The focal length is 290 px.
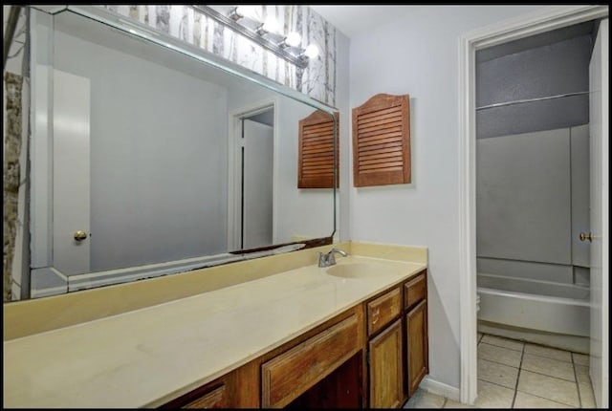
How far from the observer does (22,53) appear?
77 centimetres

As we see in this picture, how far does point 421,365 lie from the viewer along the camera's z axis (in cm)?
154

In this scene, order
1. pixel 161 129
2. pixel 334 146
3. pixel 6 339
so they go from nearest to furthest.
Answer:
pixel 6 339
pixel 161 129
pixel 334 146

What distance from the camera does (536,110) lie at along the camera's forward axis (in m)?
2.45

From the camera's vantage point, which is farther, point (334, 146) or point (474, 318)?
point (334, 146)

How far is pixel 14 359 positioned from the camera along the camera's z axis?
641 mm

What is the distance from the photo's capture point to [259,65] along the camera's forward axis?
1.40 m

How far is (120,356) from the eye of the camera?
0.65 m

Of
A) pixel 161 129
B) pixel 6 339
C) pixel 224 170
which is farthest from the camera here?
pixel 224 170

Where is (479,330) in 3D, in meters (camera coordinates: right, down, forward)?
(1.34, 0.97, 2.25)

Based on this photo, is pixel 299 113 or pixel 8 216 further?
pixel 299 113

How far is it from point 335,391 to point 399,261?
0.86m

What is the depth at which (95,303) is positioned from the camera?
2.83 feet

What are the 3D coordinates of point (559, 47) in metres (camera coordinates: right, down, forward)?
(1.92, -1.20, 2.20)

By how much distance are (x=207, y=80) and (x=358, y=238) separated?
1272 mm

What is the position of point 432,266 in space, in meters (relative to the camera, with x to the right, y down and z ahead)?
(0.71, 0.34, 1.63)

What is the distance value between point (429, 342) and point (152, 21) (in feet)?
6.49

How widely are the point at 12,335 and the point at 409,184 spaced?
5.65 feet

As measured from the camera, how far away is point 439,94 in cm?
161

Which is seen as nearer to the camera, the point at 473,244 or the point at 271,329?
the point at 271,329

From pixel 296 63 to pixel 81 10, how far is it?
0.98m

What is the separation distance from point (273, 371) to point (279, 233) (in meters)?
0.84

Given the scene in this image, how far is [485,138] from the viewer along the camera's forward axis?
271 cm
